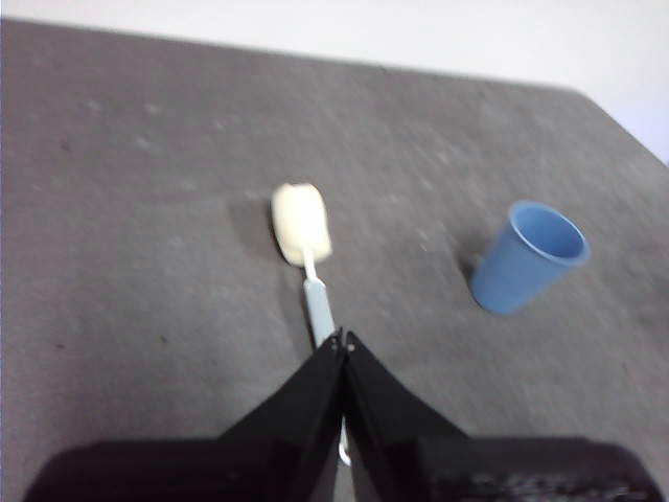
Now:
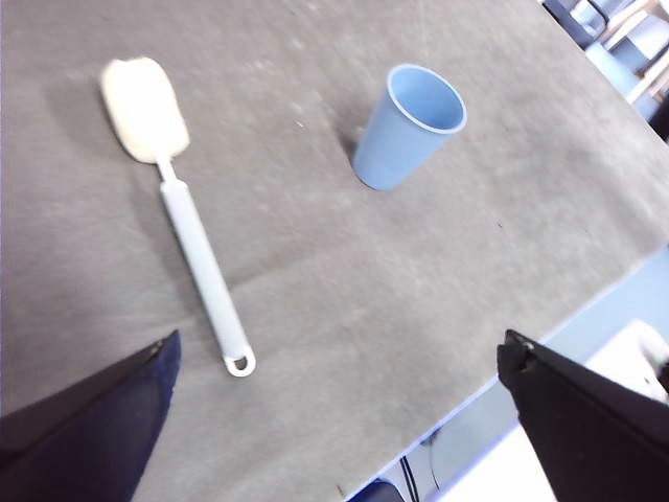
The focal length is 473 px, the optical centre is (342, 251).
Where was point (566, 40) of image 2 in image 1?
out of view
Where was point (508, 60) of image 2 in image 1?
[632, 211]
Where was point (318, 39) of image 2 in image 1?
[445, 181]
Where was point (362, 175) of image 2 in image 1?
[478, 297]
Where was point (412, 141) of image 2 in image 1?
[531, 268]
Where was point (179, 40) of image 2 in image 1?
[332, 176]
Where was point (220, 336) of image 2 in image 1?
hidden
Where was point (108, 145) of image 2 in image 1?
[267, 248]
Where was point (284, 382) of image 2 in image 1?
hidden
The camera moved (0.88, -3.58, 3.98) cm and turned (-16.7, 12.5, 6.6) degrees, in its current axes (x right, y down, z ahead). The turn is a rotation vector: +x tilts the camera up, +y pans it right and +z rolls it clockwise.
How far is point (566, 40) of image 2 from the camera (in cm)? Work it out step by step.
Match in image 1: out of view, so can't triangulate
Depth by eye ≈ 88.9 cm
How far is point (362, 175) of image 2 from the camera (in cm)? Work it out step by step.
Match in image 1: (478, 297)
Lens distortion: small
Without the rotation = (478, 297) rotated by (16.7, -12.5, -6.6) degrees = (369, 149)
Shift in y = 149 - 175 = -26 px
Pixels from centre = 149 - 251 = -102 px
Depth = (focal length · move down - pixels from centre · move ahead) / shift = (473 · (-3.58) - (-102) · 3.98) / (-26) = (-1693.34 - (-405.96)) / (-26) = -1287.38 / (-26) = 49.5 cm
